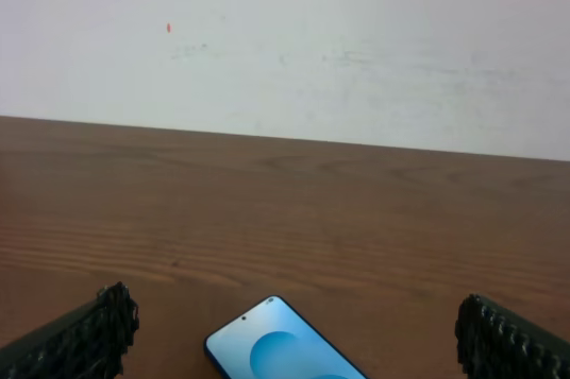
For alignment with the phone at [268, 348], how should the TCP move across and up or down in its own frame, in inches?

Left 0.8 in and down 5.7 in

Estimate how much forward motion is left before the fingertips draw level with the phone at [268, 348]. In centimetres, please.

10.7 cm

